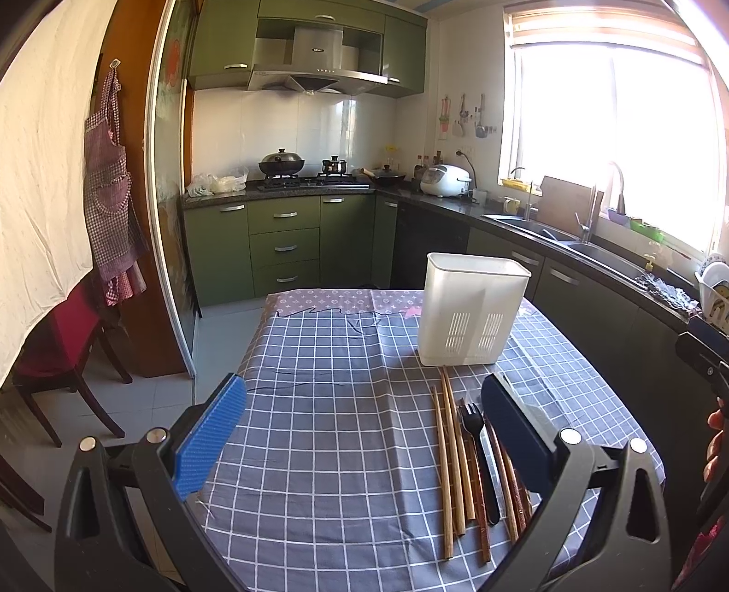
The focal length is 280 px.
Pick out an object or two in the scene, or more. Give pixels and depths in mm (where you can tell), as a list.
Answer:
- checked tablecloth (328, 438): 288 mm
- white plastic utensil holder (473, 312): 362 mm
- black plastic fork (476, 438): 281 mm
- red chair (66, 346)
- hanging white sheet (38, 180)

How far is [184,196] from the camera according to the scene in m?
1.427

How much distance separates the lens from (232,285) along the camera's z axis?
1.728 metres

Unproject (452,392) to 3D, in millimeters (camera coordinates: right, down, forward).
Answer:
(121, 132, 360)

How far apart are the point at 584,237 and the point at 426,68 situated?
1.778m

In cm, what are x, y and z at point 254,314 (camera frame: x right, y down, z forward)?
(-74.4, 12.3, 181.3)

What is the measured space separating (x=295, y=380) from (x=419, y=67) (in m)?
2.402

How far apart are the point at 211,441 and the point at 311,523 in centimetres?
19.9

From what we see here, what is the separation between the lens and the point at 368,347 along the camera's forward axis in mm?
444

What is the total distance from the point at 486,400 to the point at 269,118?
7.573ft

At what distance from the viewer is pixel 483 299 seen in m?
0.352

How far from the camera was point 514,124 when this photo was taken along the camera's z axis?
1.394 meters

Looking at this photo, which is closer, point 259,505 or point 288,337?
point 259,505

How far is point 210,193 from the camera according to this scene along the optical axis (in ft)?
5.127

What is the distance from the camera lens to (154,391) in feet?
3.586

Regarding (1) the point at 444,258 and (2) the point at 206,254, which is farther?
(2) the point at 206,254

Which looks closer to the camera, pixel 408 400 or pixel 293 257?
pixel 408 400

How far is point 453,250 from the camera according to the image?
1.316m
